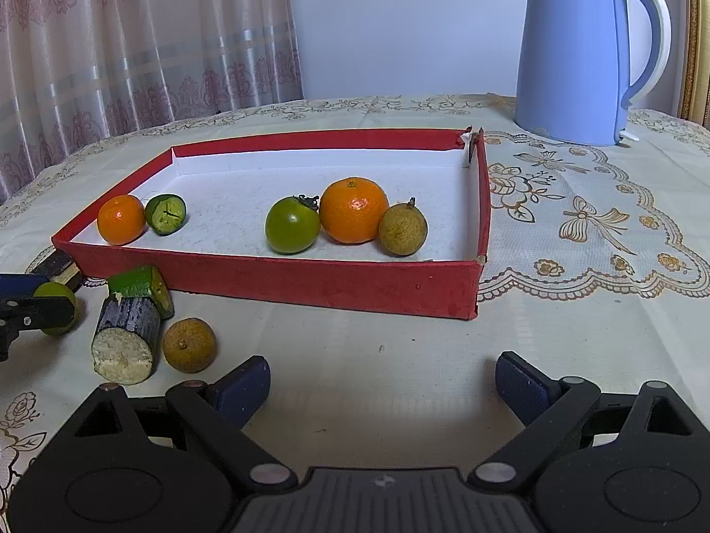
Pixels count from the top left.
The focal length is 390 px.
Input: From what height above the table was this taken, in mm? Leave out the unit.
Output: 129
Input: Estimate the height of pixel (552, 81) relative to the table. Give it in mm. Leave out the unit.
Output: 64
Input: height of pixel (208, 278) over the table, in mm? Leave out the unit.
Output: 17
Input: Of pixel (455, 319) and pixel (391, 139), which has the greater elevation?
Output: pixel (391, 139)
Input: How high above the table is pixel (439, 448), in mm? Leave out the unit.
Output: 0
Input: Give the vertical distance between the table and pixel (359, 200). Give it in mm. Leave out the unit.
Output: 30
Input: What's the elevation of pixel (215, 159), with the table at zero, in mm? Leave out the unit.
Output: 16
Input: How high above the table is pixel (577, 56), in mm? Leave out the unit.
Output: 100
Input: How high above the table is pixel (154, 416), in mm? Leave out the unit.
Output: 57
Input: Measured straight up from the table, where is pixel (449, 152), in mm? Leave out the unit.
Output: 18
